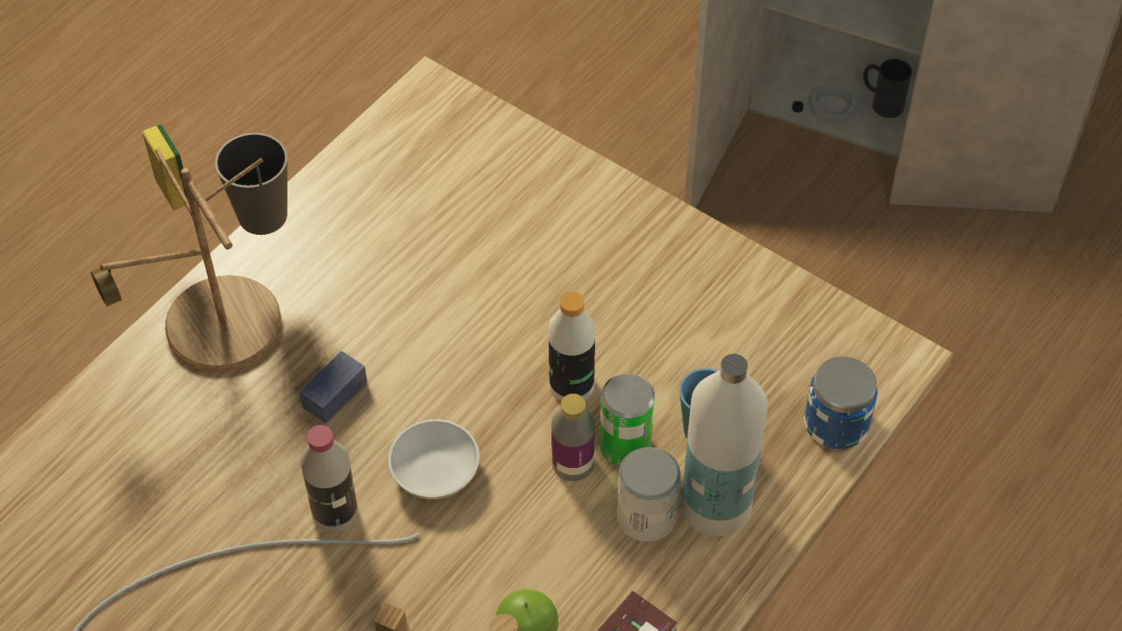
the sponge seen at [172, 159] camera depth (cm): 240
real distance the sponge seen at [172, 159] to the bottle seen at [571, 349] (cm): 57
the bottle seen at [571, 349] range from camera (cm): 233
